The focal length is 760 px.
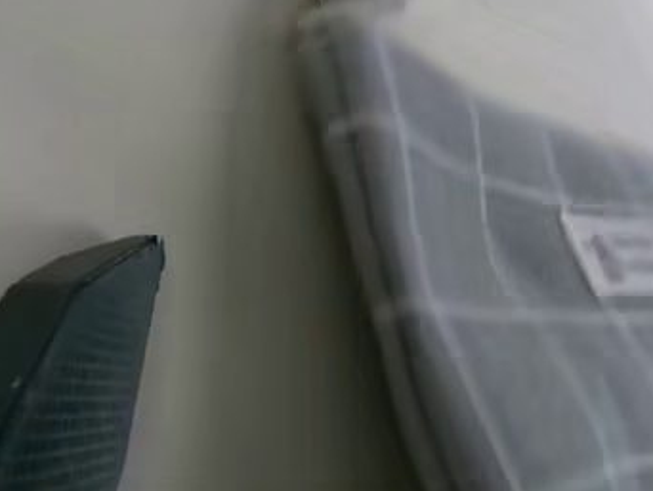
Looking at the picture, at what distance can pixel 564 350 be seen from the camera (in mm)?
162

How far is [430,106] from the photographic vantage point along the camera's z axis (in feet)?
0.520

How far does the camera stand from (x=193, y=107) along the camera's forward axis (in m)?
0.123

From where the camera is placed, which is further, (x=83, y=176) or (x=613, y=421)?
(x=613, y=421)

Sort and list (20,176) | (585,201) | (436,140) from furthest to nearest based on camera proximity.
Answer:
(585,201)
(436,140)
(20,176)

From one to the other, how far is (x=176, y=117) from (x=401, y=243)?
0.042m

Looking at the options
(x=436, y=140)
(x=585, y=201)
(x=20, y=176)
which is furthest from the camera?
(x=585, y=201)

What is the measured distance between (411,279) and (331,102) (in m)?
0.034

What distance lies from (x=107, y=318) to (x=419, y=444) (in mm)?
58

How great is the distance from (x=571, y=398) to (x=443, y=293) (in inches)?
1.66

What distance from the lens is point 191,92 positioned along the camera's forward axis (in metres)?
0.123

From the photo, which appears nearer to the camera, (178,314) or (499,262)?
(178,314)

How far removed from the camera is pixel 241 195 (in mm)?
125

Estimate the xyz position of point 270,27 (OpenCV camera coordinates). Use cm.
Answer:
(-1.1, -4.1, 14.0)

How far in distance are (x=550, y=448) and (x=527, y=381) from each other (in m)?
0.013

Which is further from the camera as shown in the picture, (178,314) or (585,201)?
(585,201)

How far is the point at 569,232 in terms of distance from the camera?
0.198 metres

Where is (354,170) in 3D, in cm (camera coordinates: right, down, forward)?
(0.5, -1.3, 12.9)

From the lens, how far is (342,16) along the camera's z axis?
0.460ft

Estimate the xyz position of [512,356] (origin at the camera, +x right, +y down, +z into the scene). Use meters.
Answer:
(0.035, 0.021, 0.143)

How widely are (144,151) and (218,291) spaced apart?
24mm

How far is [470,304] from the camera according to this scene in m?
0.140

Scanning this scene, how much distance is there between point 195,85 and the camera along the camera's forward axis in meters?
0.124
